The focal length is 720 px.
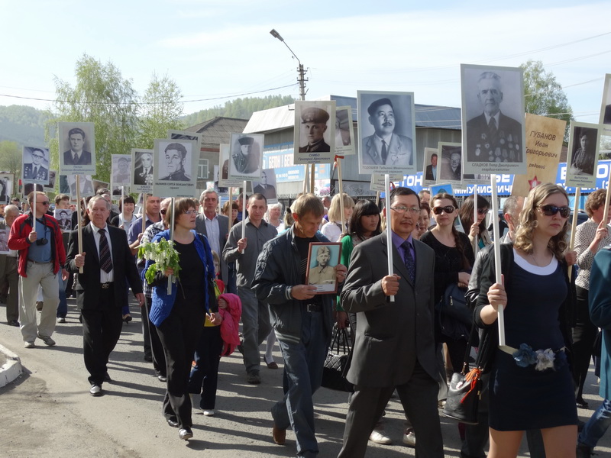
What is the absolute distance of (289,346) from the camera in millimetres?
5465

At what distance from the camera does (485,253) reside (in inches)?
170

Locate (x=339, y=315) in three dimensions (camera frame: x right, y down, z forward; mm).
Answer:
(305, 777, 6484)

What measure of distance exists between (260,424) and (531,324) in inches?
132

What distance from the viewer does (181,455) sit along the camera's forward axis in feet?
18.7

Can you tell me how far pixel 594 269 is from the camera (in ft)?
15.2

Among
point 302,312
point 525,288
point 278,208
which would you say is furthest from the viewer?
point 278,208

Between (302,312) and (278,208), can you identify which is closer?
(302,312)

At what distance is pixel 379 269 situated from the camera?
4.62 meters

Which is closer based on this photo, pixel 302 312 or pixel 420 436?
pixel 420 436

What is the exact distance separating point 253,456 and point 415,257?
2197 mm

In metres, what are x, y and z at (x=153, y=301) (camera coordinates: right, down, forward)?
(-1.31, 0.63, 6.26)

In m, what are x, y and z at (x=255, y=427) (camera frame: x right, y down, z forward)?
(-0.45, 1.80, 6.55)

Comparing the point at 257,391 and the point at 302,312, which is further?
the point at 257,391

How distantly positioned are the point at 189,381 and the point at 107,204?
3083mm

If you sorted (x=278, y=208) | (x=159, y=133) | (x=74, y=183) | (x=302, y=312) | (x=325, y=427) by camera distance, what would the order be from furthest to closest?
(x=159, y=133), (x=74, y=183), (x=278, y=208), (x=325, y=427), (x=302, y=312)

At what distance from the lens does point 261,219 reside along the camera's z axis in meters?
8.93

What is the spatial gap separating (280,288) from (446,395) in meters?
1.47

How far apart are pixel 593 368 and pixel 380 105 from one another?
519 centimetres

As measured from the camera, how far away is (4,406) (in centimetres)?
718

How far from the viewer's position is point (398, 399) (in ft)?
25.6

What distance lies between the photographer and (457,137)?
4772 centimetres

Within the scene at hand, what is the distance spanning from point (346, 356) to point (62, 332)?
706 centimetres
